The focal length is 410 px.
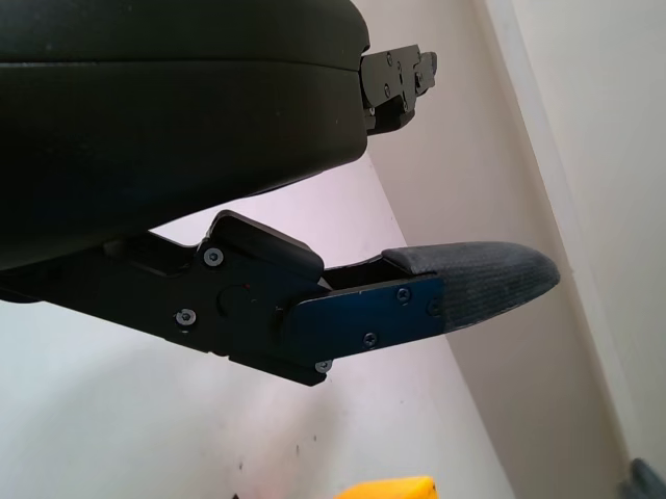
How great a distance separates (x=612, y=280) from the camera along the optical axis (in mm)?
569

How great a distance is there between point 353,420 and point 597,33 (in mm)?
502

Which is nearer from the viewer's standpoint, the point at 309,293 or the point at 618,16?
the point at 309,293

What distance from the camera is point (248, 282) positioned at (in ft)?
0.274

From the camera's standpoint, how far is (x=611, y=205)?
533 mm

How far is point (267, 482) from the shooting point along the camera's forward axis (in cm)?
22.7

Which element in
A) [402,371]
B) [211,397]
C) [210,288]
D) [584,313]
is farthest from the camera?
[584,313]

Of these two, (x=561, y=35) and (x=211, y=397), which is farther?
(x=561, y=35)

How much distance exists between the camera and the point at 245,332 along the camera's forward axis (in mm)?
86

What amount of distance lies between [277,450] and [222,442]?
46 millimetres

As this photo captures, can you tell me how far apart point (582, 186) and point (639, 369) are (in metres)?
0.309

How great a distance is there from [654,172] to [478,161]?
0.698 feet

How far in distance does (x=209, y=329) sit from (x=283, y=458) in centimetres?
19.5

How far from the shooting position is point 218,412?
21.1 cm

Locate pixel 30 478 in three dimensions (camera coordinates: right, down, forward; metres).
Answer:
(-0.100, 0.078, 0.135)

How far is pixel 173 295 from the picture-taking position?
3.09 inches

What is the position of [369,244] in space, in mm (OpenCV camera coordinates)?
(44, -1, 476)

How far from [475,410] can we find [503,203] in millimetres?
347

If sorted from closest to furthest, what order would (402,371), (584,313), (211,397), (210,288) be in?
(210,288) < (211,397) < (402,371) < (584,313)

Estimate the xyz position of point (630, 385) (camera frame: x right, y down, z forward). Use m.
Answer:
(0.458, 0.215, 0.622)

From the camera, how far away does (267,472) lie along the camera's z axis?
0.752 feet

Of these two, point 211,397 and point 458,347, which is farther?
point 458,347

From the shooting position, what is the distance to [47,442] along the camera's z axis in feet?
0.466
